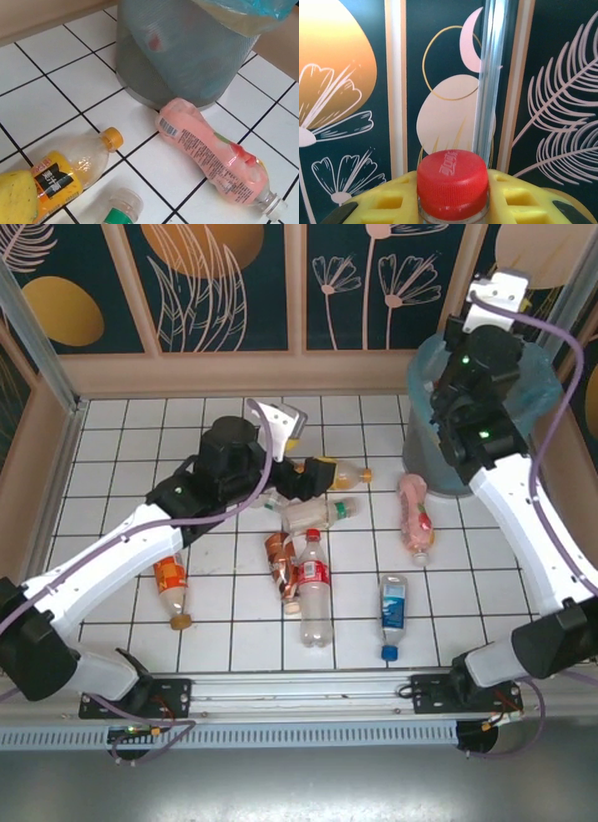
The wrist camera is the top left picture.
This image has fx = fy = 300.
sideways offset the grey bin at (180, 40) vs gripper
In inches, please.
Maybe 0.6 in right.
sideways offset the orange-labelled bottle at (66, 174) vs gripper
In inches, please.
Maybe 4.6 in left.
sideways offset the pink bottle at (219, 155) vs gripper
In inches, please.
Maybe 2.6 in right.
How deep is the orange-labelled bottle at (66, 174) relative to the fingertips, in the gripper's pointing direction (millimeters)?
The orange-labelled bottle at (66, 174) is 184 mm ahead.
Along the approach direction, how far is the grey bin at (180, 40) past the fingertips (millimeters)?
Approximately 308 mm.
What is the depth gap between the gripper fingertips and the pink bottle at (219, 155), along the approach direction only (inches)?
Approximately 9.4 in.
